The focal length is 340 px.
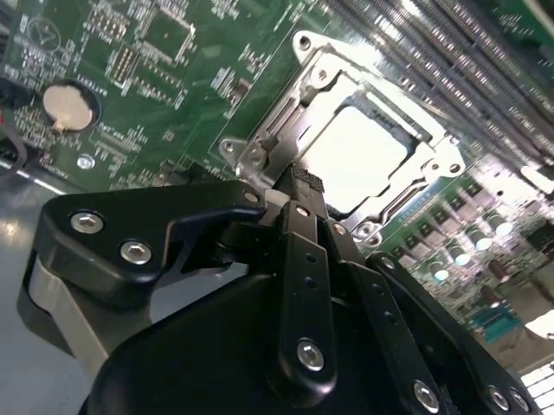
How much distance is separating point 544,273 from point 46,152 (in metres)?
0.283

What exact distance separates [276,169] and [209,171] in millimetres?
34

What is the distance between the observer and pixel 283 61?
0.143 m

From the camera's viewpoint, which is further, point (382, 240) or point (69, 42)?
point (382, 240)

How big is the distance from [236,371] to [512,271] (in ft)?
0.699

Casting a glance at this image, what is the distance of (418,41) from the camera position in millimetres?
137

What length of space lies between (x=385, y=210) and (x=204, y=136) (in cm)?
9.9

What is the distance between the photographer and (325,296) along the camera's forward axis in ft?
0.269

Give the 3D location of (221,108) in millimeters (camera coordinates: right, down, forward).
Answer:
(-24, -43, 154)

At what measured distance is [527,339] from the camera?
0.690 ft

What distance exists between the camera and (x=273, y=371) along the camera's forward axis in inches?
2.40

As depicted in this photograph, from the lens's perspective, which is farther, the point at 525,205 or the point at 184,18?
the point at 525,205

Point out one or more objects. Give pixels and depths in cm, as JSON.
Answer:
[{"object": "cpu", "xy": [355, 160], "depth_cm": 15.9}]

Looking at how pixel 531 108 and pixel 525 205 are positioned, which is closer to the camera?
pixel 531 108

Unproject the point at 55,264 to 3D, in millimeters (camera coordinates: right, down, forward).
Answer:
(-44, 12, 69)

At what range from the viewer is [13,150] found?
0.154 meters

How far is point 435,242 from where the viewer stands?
0.188 meters

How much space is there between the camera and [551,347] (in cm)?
19.9
